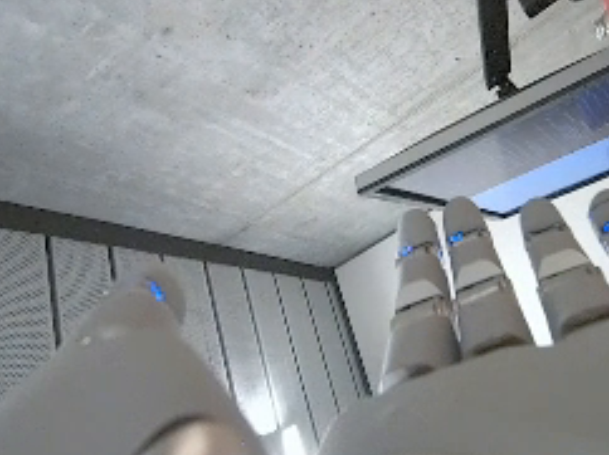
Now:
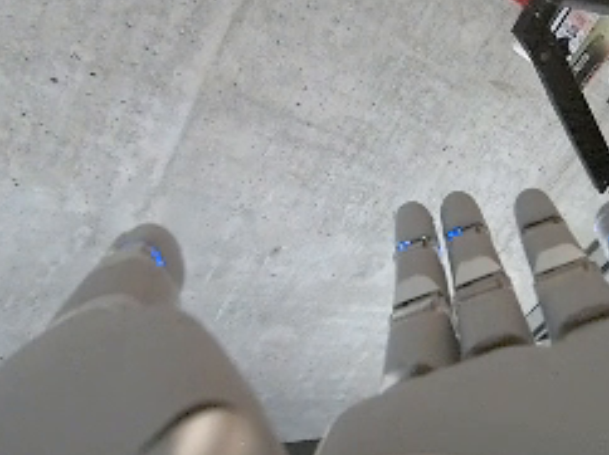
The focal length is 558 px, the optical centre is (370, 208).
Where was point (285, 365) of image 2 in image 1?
[152, 153]
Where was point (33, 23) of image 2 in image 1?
out of view
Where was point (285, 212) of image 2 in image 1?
out of view
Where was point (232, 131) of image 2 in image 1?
out of view
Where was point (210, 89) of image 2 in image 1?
out of view
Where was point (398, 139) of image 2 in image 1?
out of view
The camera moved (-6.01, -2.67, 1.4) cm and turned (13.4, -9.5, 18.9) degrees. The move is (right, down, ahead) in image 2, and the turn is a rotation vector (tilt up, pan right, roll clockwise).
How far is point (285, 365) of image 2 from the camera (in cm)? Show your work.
In image 1: (152, 153)
Lens distortion: small, but non-square pixels can throw off triangulation
Depth by eye ≈ 158.4 cm
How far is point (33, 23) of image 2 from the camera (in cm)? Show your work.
In image 1: out of view, so can't triangulate
Depth by eye ≈ 80.6 cm
